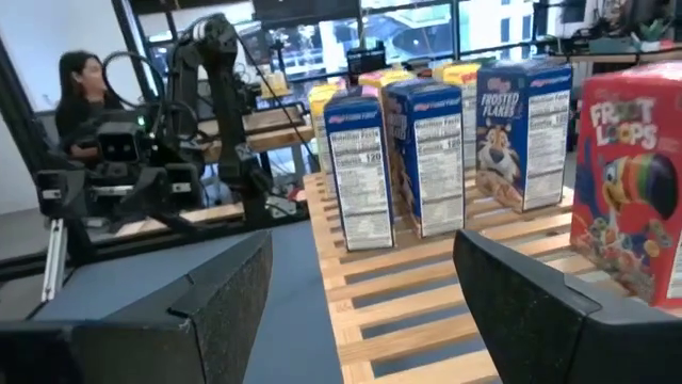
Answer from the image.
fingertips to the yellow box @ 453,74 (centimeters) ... 33
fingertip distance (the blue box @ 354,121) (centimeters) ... 15
